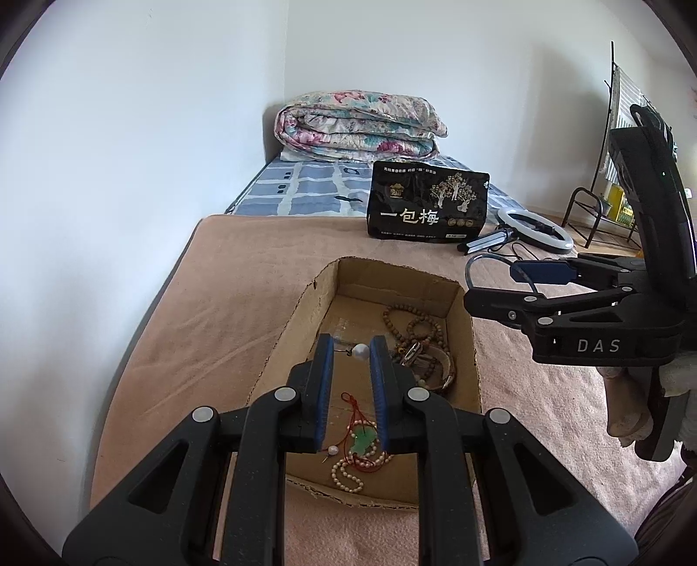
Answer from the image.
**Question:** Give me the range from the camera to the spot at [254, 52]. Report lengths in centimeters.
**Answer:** 65.2

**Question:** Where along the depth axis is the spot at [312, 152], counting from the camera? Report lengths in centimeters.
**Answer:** 102.7

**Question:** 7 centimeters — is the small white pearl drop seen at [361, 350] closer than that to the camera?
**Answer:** No

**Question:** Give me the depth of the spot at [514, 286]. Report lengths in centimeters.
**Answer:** 41.9

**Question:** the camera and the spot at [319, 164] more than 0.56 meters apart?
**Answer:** Yes

